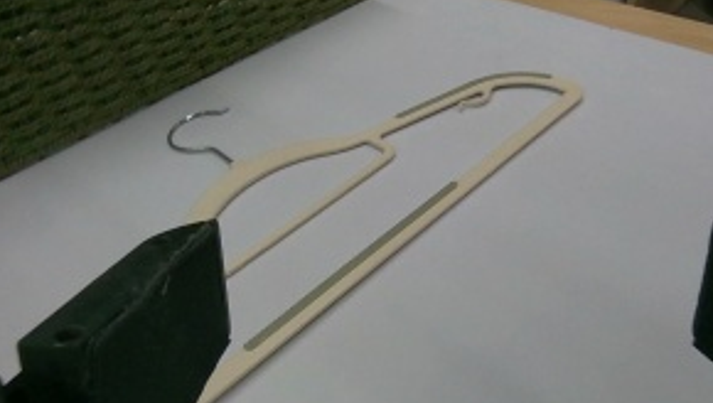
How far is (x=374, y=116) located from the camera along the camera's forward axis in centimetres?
37.5

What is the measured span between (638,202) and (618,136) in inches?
2.43

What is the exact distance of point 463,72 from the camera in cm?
40.3

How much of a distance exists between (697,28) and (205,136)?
1.397ft

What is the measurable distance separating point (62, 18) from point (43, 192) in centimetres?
11.2

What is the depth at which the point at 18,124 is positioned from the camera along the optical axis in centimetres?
36.9

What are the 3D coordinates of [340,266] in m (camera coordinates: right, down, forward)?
(-0.007, 0.034, 0.279)

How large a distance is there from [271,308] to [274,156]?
12.0cm

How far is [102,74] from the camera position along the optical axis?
0.390 metres

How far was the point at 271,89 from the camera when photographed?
16.57 inches

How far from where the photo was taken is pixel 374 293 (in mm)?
263

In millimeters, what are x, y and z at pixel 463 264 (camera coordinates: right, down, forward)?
(55, 32, 269)

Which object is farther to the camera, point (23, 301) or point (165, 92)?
point (165, 92)

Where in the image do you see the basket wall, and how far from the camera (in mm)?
(116, 25), 383 mm

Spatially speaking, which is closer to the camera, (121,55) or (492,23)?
(121,55)

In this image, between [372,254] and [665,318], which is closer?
[665,318]

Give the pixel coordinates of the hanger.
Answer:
(384, 190)

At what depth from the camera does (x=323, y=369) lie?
0.237 m

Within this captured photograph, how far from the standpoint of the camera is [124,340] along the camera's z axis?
0.068 m
